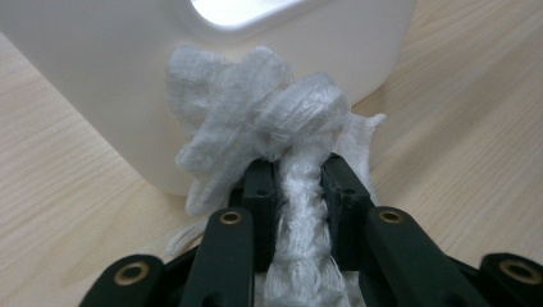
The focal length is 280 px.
Please tell me the depth of point column 188, row 104 as seen from the camera. Use inches. Return JSON.
=> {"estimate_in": 3.3}
Is point column 500, row 56 nearer the camera than point column 76, row 63, or is it the reverse? Return JSON.
=> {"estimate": "point column 76, row 63"}
Say which is nearer to the lens: point column 306, row 100 or point column 392, row 229. Return JSON.
=> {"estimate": "point column 392, row 229"}
Tell me the distance from the viewpoint to point column 338, row 168. Use inches. Return JSON.
=> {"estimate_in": 3.5}
How far off is point column 215, row 113 from whoever took this picture (inches)? Return JSON.
=> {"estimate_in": 3.2}
